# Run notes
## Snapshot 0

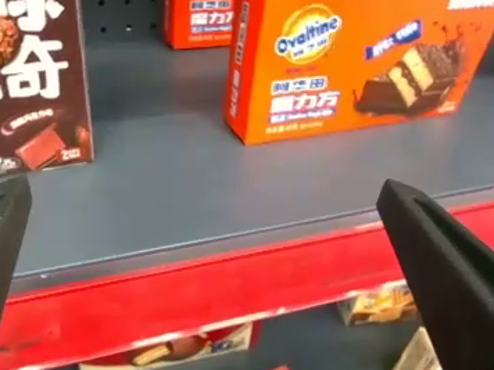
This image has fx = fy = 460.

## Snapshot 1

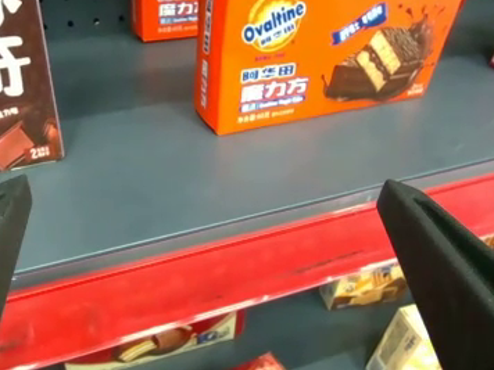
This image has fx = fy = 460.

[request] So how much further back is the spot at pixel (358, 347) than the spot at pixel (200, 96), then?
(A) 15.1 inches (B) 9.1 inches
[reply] A
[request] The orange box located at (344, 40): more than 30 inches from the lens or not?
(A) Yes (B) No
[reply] B
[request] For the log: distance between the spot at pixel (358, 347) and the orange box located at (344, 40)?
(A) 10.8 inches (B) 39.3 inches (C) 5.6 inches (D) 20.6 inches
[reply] D
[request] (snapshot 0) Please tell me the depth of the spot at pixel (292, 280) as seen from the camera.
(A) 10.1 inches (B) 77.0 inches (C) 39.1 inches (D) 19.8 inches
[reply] A
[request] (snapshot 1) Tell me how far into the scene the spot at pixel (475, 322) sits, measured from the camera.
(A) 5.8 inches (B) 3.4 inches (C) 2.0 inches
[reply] B
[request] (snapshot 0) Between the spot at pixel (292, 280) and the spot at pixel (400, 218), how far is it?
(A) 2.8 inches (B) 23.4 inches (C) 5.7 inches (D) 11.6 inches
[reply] C
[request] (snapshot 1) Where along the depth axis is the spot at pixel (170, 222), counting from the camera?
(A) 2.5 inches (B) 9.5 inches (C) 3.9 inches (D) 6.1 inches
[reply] B
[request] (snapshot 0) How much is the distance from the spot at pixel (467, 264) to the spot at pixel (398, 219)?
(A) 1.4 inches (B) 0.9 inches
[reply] B
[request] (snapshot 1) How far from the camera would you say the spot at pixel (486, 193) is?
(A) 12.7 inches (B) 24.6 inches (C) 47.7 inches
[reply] A
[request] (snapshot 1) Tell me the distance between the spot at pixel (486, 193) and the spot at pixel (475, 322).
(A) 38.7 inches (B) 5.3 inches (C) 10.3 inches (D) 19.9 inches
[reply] C
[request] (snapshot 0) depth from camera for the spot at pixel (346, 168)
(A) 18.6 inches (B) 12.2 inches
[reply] B
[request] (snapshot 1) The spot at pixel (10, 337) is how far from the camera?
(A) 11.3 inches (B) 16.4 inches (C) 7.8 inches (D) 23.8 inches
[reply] C
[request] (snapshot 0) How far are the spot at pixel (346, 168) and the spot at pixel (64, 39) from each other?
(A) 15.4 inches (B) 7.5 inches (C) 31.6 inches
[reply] B
